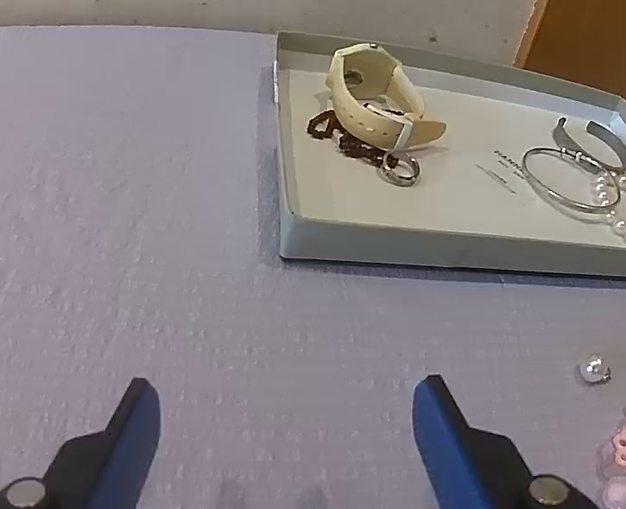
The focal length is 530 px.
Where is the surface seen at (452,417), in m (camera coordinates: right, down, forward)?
(0.028, 0.032, 0.100)

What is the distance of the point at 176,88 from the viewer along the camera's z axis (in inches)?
12.59

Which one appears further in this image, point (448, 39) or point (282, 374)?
point (448, 39)

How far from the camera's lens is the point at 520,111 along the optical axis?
1.238 feet

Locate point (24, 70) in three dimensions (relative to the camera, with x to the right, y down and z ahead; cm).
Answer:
(-20.0, -13.0, 31.7)

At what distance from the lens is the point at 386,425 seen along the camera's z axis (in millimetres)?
187

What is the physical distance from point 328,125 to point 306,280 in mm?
118

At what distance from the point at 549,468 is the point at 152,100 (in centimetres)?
29.1

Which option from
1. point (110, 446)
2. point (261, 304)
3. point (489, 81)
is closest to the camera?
point (110, 446)

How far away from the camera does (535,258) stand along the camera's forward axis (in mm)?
241

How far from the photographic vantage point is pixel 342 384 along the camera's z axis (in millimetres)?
196

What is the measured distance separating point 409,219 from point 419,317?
6.1 cm

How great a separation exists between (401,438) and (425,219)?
12.2 centimetres

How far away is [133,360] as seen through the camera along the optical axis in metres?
0.188

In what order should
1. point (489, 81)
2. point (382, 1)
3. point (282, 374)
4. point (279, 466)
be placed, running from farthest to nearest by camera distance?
point (382, 1)
point (489, 81)
point (282, 374)
point (279, 466)

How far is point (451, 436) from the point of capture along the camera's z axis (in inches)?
3.77

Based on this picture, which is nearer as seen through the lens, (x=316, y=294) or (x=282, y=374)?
(x=282, y=374)

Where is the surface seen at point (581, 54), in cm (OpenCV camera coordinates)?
(24.8, -18.3, 41.9)

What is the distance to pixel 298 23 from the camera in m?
0.414

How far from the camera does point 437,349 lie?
0.215m

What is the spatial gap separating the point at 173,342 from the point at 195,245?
52mm

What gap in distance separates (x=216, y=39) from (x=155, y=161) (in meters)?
0.160

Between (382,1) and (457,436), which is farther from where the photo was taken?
(382,1)
